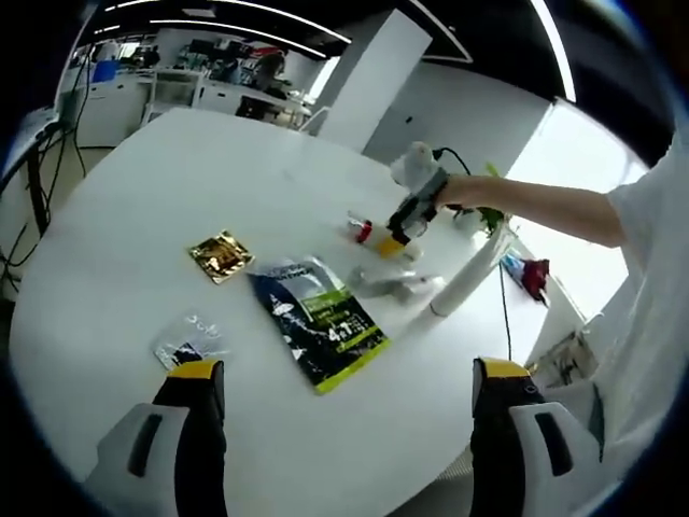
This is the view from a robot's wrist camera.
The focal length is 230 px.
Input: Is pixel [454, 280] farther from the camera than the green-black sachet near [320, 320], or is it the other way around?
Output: pixel [454, 280]
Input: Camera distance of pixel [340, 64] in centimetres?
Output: 219.9
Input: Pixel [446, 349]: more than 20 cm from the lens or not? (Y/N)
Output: Y
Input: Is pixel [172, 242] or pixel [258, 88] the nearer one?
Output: pixel [172, 242]
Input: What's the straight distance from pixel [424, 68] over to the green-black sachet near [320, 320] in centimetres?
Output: 426.4
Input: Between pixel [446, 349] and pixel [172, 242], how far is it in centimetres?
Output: 40.2
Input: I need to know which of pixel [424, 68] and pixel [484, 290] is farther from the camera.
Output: pixel [424, 68]
